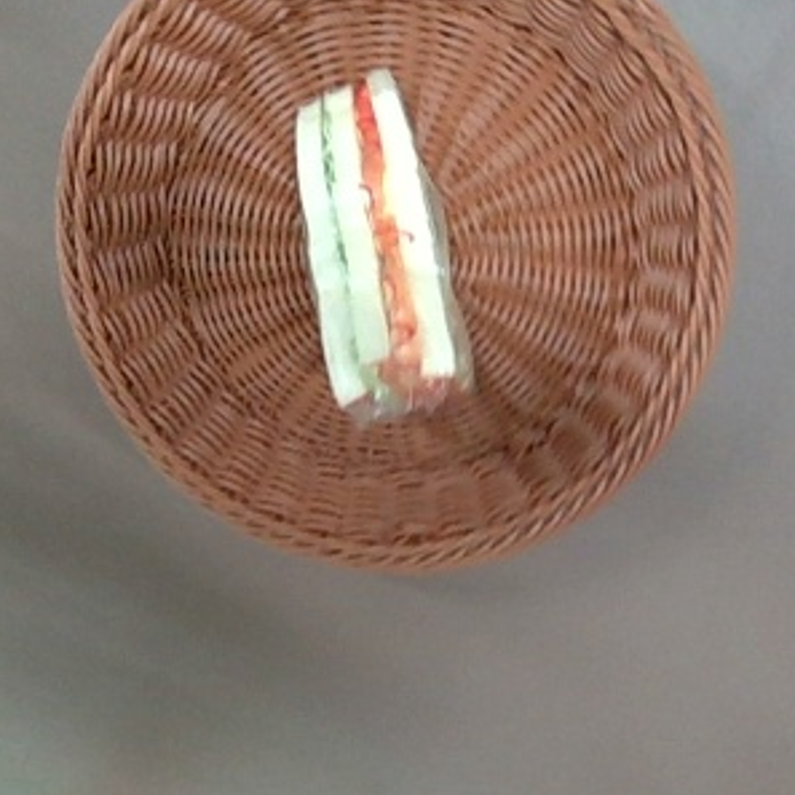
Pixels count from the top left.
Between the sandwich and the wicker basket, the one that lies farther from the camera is the wicker basket.
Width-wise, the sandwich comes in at 2 inches.
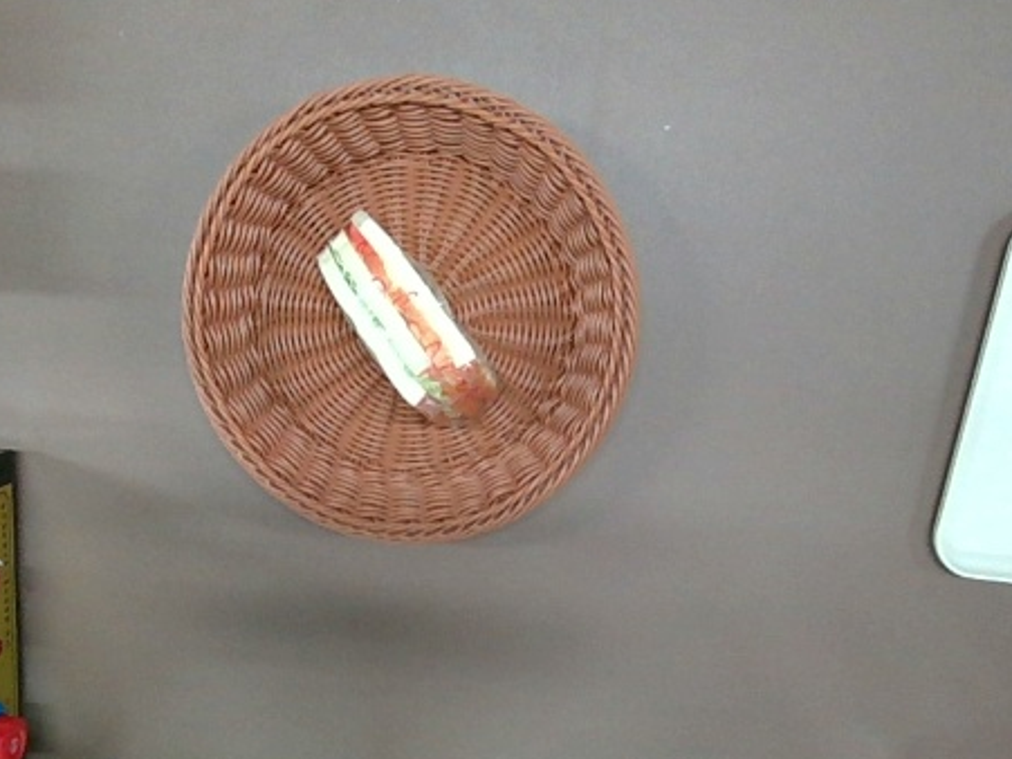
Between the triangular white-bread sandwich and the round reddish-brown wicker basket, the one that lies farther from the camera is the round reddish-brown wicker basket.
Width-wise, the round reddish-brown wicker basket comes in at 11 inches.
